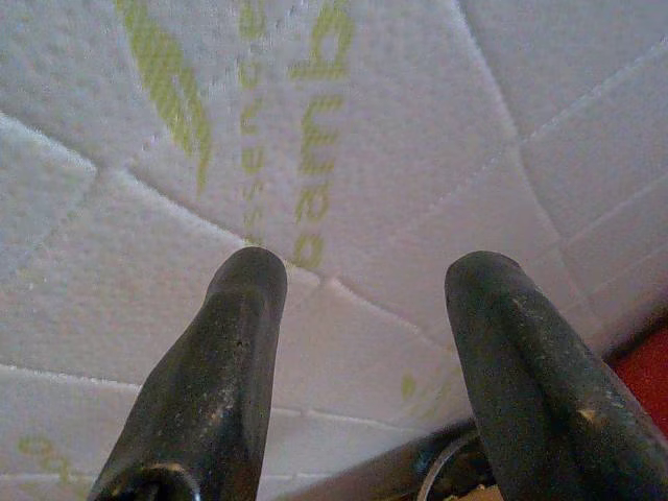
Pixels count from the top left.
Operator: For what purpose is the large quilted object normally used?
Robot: Sleeping or lying on.
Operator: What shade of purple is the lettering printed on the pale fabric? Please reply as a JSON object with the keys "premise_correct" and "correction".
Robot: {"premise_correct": false, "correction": "The lettering on the fabric is yellowish green, not purple."}
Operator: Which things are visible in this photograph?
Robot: The photograph shows a quilted white mattress with green printing, two dark gripper fingers, a red area at the right edge and a thin curved object near the bottom.
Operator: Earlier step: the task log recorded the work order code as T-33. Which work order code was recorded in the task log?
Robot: T-33.
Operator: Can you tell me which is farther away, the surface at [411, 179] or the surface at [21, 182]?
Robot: surface at [411, 179]
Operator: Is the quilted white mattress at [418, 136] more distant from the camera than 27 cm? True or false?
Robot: false
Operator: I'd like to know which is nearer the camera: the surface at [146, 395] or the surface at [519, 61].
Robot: surface at [146, 395]
